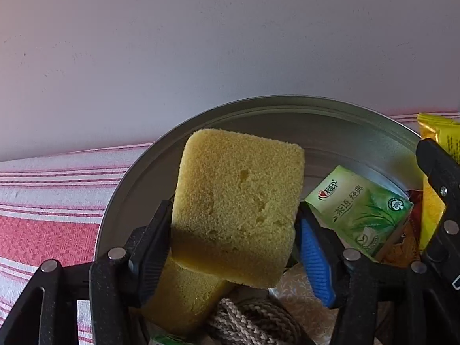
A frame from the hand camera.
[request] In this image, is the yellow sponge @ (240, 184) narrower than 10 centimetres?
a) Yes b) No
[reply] a
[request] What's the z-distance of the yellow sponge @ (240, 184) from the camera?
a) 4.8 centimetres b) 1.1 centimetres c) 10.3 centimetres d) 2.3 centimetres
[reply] c
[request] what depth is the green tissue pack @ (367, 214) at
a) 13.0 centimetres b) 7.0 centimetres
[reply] a
